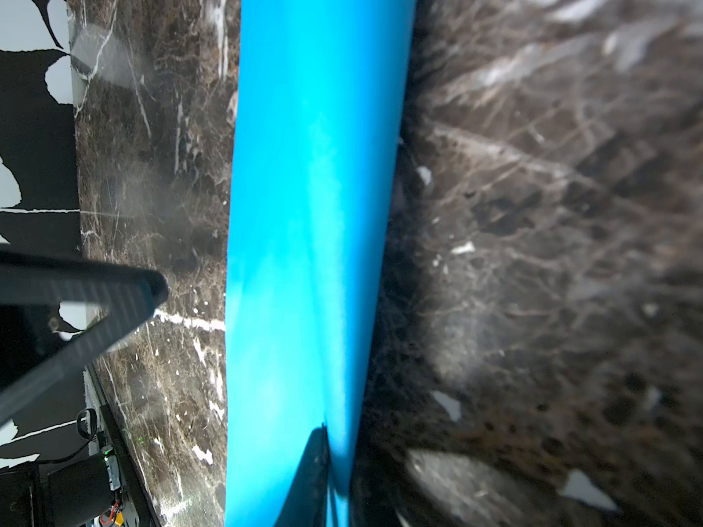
Operator: Which way and how far, on each of its three axes, should the hand travel to reach the marble near (154, 53) (mm)?
Robot: left by 121, up by 120 and forward by 169
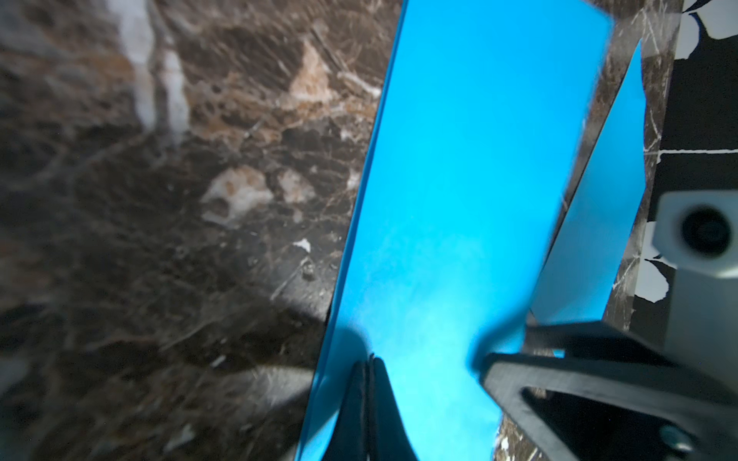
Operator: Which way and how far, on each of its three axes, should the hand travel to reach the blue paper near (490, 80) (mm)?
Robot: right by 52, up by 89 and forward by 56
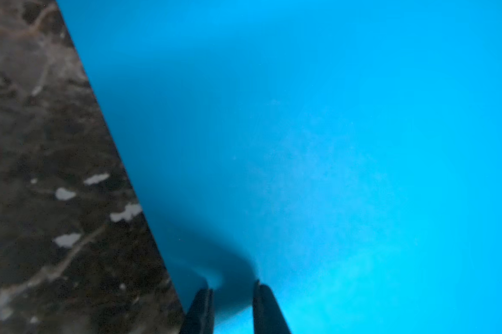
Operator: Which way and how far, on each of its three axes, should the hand travel to reach the blue paper near (365, 63) (mm)?
Robot: right by 38, up by 69 and forward by 18
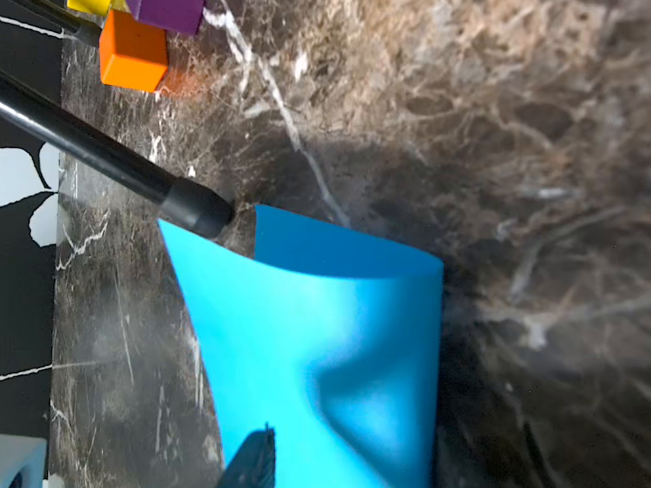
Operator: Which way and how far, on each of its three axes, should the hand travel to reach the marble near (587, 44) (mm)?
Robot: right by 44, up by 74 and forward by 22
